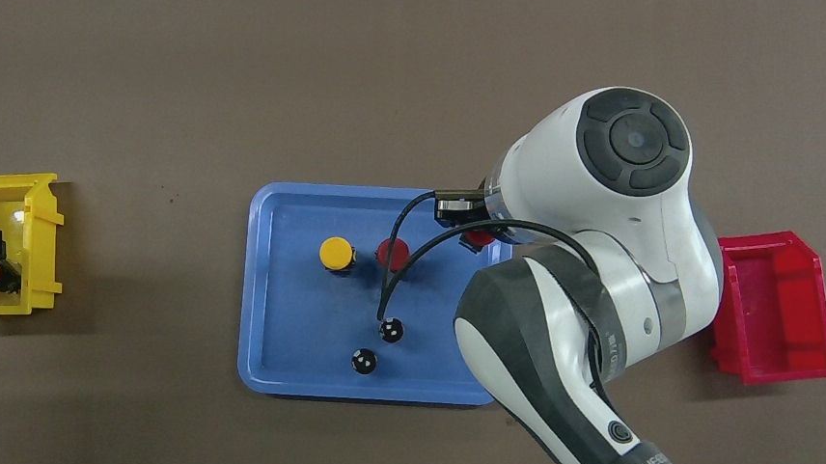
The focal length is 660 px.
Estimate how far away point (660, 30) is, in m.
0.889
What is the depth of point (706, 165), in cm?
87.6
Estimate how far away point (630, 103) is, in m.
0.397
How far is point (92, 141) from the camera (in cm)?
87.4
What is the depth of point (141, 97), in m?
0.881
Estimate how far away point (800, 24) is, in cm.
88.9
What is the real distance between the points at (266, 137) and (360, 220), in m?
0.169
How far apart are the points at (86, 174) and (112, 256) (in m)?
0.117
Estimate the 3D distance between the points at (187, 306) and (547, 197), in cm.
55.9
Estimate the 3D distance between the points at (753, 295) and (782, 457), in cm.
20.4
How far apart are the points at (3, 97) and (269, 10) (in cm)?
37.4
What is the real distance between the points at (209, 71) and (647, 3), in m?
0.596
